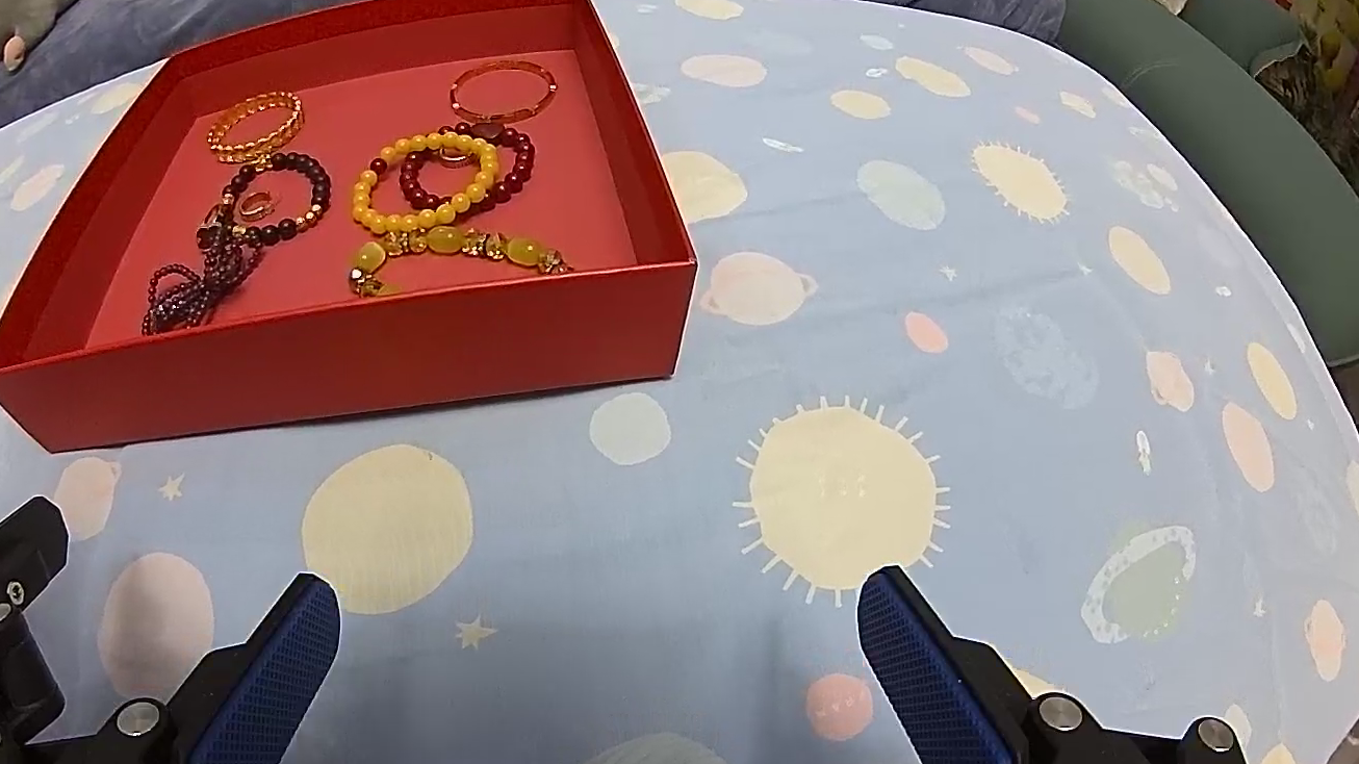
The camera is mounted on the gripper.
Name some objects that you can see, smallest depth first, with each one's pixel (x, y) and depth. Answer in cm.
yellow stone bracelet: [523, 252]; 22.3 cm
yellow stone bracelet: [484, 152]; 24.9 cm

